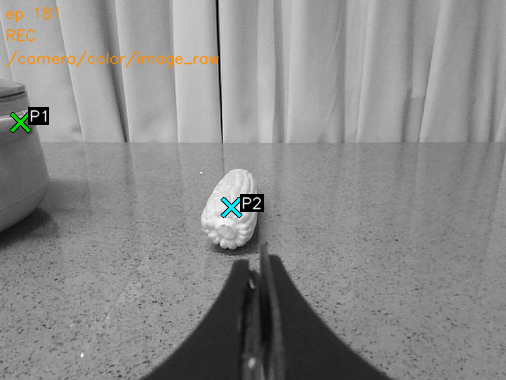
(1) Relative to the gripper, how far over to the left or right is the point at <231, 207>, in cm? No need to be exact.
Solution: left by 2 centimeters
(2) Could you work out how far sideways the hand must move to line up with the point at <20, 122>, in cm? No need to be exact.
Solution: left by 21 centimeters
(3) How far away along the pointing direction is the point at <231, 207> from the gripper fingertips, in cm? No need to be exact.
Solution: 22 centimeters
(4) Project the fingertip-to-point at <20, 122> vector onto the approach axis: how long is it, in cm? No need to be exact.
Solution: 24 centimeters
